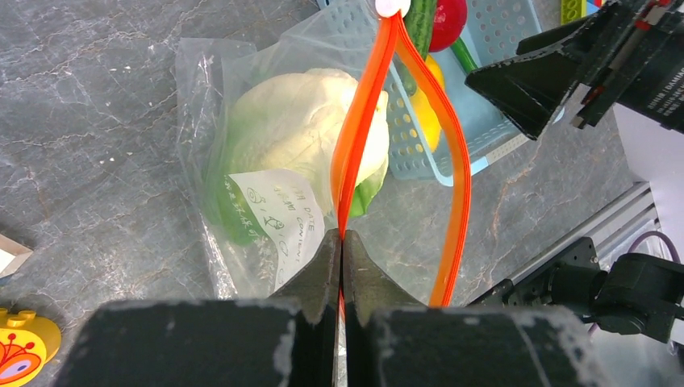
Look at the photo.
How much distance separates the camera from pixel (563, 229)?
Depth: 0.517 meters.
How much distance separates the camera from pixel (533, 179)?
Depth: 0.492 meters.
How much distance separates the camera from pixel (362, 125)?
Depth: 0.141 meters.
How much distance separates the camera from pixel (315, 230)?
Depth: 0.178 meters.
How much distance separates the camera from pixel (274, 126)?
Depth: 0.198 meters.
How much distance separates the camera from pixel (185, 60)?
Depth: 0.305 meters.
